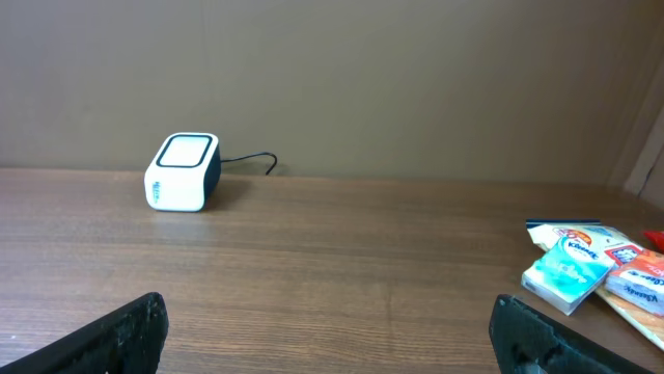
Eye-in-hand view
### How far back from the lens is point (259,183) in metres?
About 0.60 m

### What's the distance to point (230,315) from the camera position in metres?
About 0.33 m

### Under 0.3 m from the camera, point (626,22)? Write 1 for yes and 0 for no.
0

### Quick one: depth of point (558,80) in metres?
About 0.56 m

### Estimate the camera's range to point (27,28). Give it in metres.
About 0.55 m

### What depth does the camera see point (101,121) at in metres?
About 0.62 m

